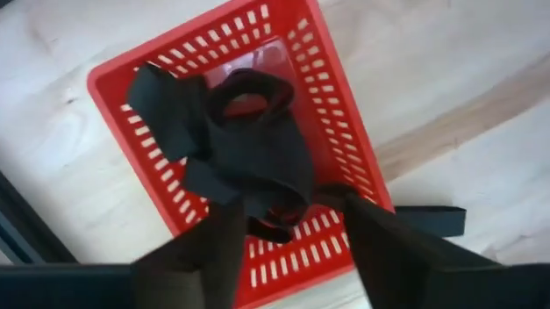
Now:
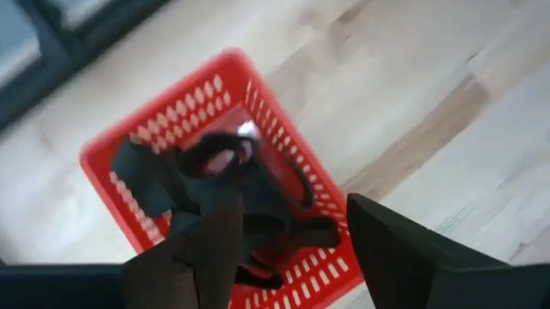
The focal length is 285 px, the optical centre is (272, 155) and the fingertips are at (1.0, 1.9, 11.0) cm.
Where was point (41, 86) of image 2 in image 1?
out of view
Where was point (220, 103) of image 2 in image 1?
[260, 33]
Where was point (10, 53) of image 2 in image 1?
out of view
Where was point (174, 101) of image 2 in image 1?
[206, 28]
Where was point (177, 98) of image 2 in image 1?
[211, 25]
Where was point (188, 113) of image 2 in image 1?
[220, 41]
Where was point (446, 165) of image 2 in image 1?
[483, 150]
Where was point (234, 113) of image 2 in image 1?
[272, 46]
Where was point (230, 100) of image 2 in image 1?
[271, 31]
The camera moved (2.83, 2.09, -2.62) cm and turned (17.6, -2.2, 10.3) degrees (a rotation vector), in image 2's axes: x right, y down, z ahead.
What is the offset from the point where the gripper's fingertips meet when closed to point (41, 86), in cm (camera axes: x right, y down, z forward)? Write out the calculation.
Same point in image 1: out of view, so can't triangulate
Estimated depth ≈ 20.6 cm
Right of the camera ≈ -16.9 cm
Down from the camera ≈ -5.1 cm
From the fingertips = (right, down, depth) - fingertips = (-16.9, -5.1, 20.6) - (1.0, 1.9, 11.0) = (-17.9, -7.0, 9.6) cm
If I closed now, would that point be between the fingertips? no
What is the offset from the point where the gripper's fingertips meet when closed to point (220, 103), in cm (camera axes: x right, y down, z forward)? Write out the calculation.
Same point in image 1: (260, 33)
Lens distortion: small
With the camera's turn undone = (260, 33) rotated by (-17.6, 2.2, -10.3) degrees = (259, 130)
Disparity in x = 259 - 220 = 39 px
Pixels from centre = 259 - 272 = -13 px
Depth = (focal length × move right - pixels from centre × move ahead) / disparity = (285 × 2.83 - (-13) × (-2.62)) / 39 = (806.55 - 34.06) / 39 = 772.49 / 39 = 19.8 cm
Right of the camera = (x - centre x) × depth / focal length = (220 - 272) × 19.8 / 285 = -3.6 cm
Down from the camera = (y - centre y) × depth / focal length = (103 - 155) × 19.8 / 285 = -3.6 cm
From the fingertips = (right, down, depth) - fingertips = (-3.6, -3.6, 19.8) - (1.0, 1.9, 11.0) = (-4.6, -5.5, 8.8) cm
If I closed now, would that point be between the fingertips? no
